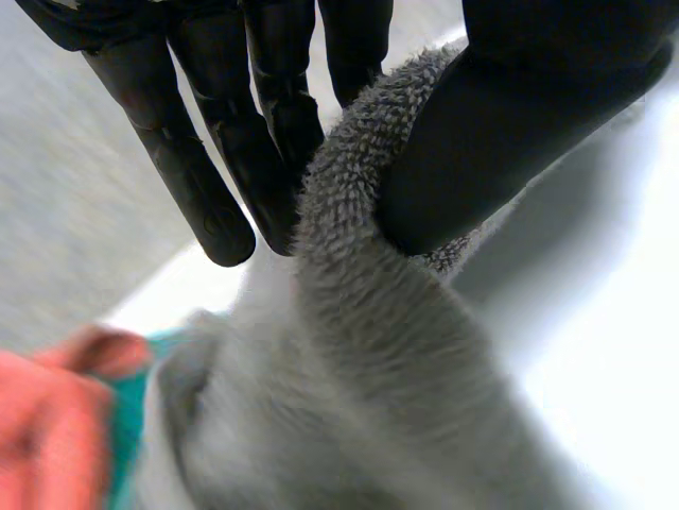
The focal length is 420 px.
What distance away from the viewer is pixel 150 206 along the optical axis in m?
0.599

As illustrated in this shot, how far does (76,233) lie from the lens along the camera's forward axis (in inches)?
21.94

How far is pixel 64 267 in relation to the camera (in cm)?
55.6

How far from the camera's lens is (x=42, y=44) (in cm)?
50.1

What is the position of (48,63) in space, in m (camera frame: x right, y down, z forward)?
(-0.358, -0.239, 0.506)

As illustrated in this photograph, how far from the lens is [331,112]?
746mm

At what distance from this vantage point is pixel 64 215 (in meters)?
0.546

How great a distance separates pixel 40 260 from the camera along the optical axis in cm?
54.1

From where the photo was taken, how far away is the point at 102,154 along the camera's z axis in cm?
55.5

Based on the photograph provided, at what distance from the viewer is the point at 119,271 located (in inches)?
23.33

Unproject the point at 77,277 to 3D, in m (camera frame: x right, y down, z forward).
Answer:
(-0.360, 0.026, 0.567)
